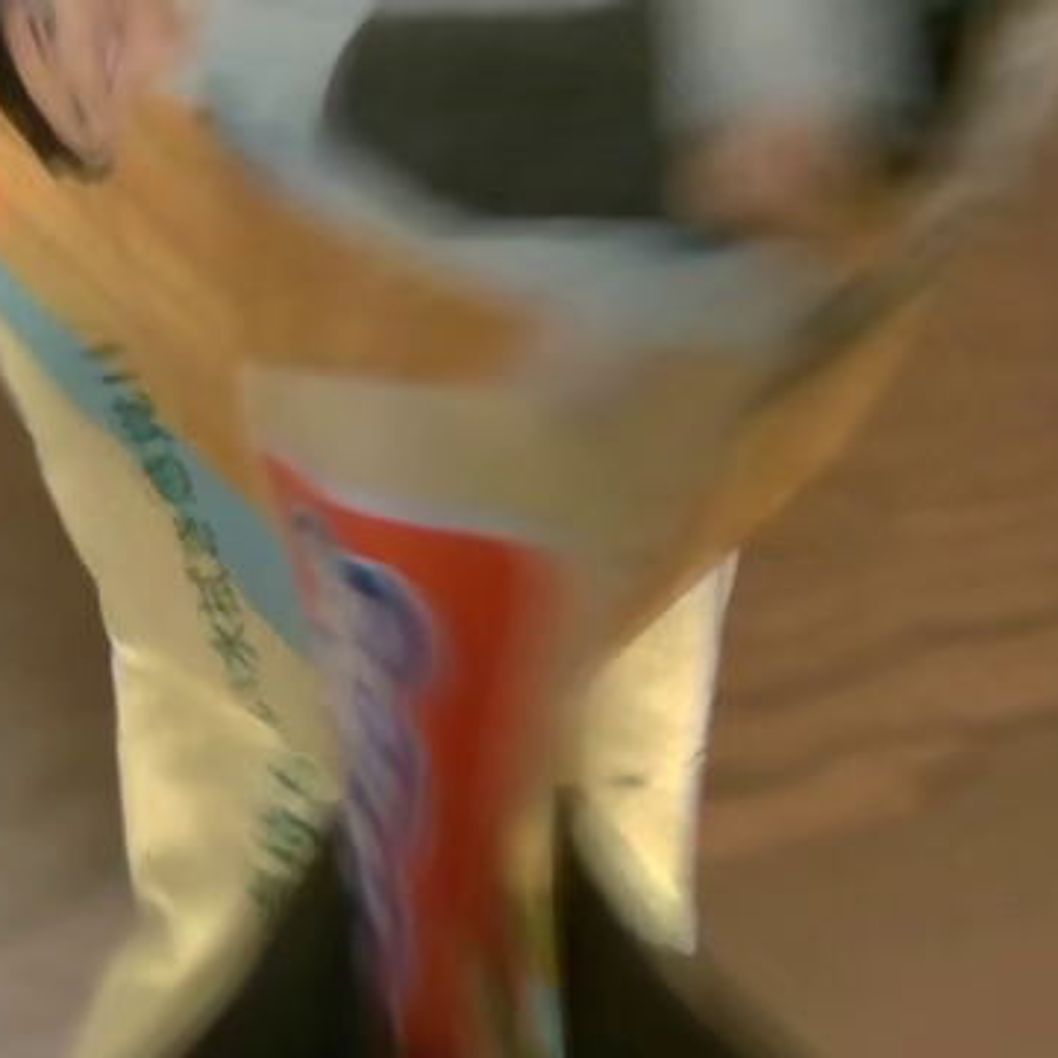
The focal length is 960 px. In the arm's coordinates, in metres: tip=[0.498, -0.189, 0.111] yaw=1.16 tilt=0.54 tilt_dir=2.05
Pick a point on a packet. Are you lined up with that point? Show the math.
Packet: pixel (598, 342)
Spot straight below the gripper: (228, 678)
Offset right in the image ≈ 0.083 m
Offset up in the image ≈ 0.077 m
Image right, in the arm's axes = (cos(yaw), sin(yaw)) = (cos(1.16), sin(1.16)) = (0.399, 0.917)
Image up, in the arm's axes = (-sin(yaw), cos(yaw)) = (-0.917, 0.399)
Move = offset right × image right + offset up × image up = 0.083 × (0.399, 0.917) + 0.077 × (-0.917, 0.399) = (-0.037, 0.107) m
New position = tip + move = (0.498, -0.189) + (-0.037, 0.107) = (0.461, -0.082) m
Distance to move = √((-0.037)² + 0.107²) = 0.113 m
Lined up (within 0.02 m)? 0.113 ≥ 0.02, so no
